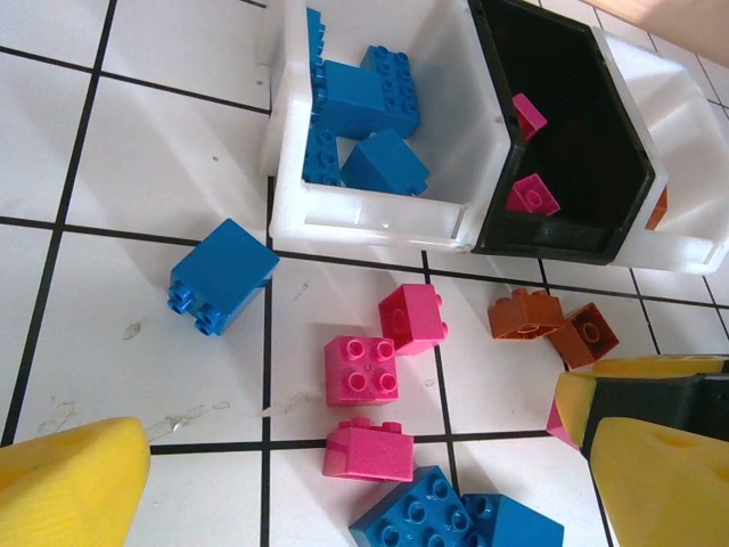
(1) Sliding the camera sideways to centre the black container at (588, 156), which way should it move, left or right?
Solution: right
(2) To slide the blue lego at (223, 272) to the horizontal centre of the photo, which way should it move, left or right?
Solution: right
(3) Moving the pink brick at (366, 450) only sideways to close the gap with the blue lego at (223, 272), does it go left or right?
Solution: left
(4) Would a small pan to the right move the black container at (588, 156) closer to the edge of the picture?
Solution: no
